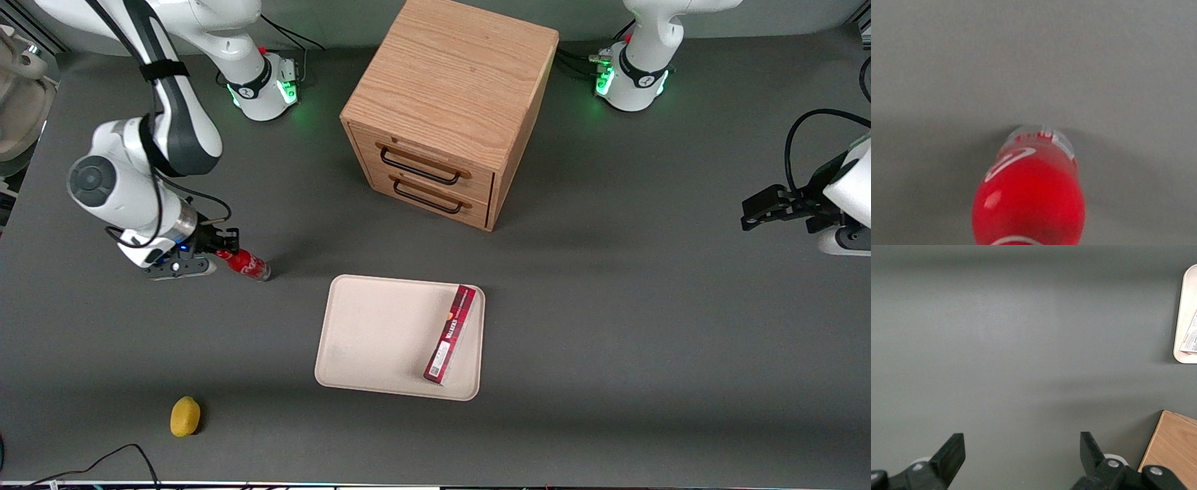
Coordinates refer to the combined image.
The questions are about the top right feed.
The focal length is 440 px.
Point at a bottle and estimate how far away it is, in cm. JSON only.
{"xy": [1028, 203], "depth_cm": 17.0}
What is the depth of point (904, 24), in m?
0.310
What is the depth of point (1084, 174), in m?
0.324
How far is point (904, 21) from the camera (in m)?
0.309
